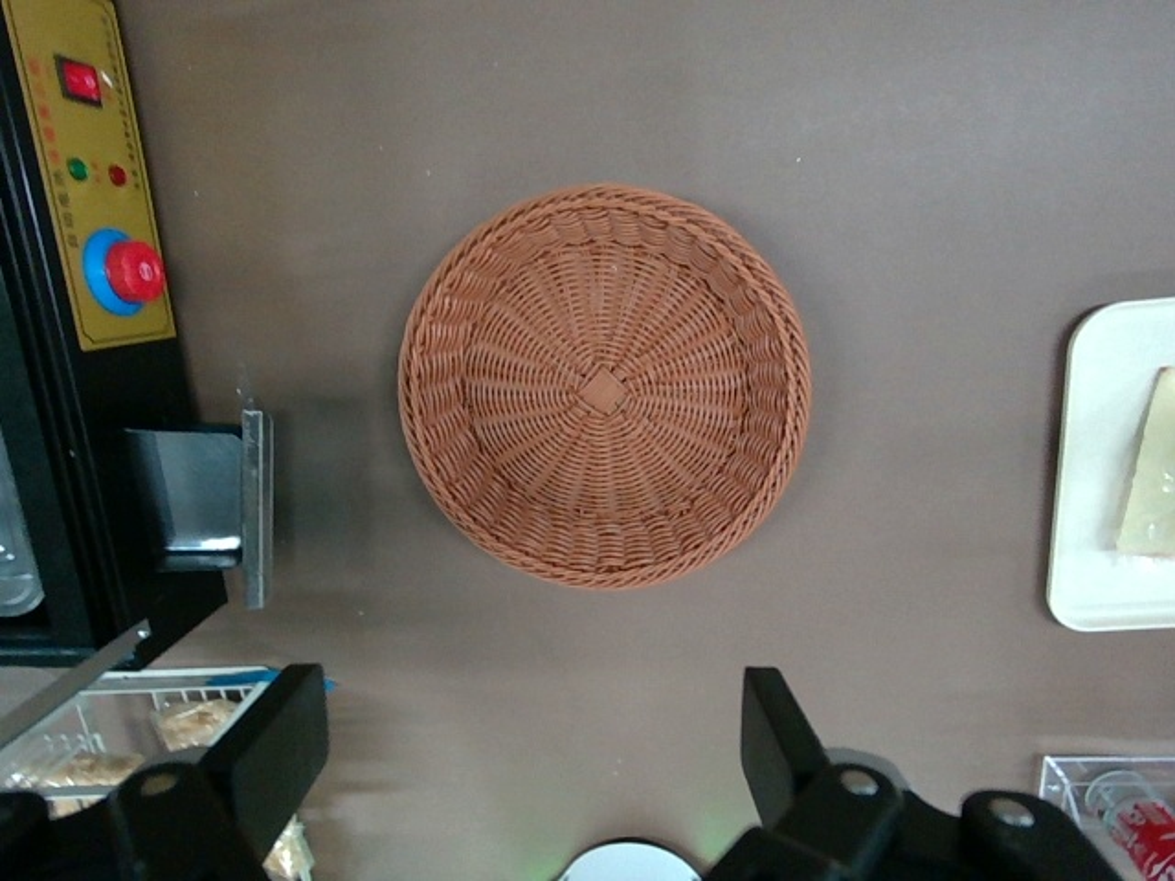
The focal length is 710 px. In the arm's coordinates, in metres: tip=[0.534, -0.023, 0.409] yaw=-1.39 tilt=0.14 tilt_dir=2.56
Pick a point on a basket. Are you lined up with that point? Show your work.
Basket: pixel (604, 386)
Spot straight below the gripper: (622, 383)
Gap right in the picture ≈ -0.014 m
Gap up in the picture ≈ -0.003 m
Picture right, in the arm's axes = (cos(yaw), sin(yaw)) = (cos(-1.39), sin(-1.39)) = (0.180, -0.984)
Picture up, in the arm's axes = (-sin(yaw), cos(yaw)) = (0.984, 0.180)
Move = gap right × picture right + gap up × picture up = -0.014 × (0.180, -0.984) + (-0.003) × (0.984, 0.180) = (-0.005, 0.013) m
New position = tip + move = (0.534, -0.023) + (-0.005, 0.013) = (0.529, -0.010) m
Distance to move = √((-0.005)² + 0.013²) = 0.014 m
Lined up (within 0.02 m)? 0.014 < 0.02, so yes
